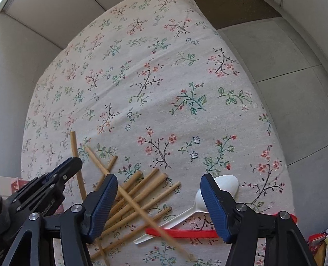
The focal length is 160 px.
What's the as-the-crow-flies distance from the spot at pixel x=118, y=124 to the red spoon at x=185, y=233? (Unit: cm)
~18.2 centimeters
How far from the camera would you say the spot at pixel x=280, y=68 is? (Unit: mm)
~438 millimeters
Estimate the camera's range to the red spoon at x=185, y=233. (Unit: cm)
~16.1 centimeters
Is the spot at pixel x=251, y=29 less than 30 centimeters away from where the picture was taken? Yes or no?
no
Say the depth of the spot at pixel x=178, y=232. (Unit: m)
~0.165 meters
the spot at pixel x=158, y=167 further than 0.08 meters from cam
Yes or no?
yes
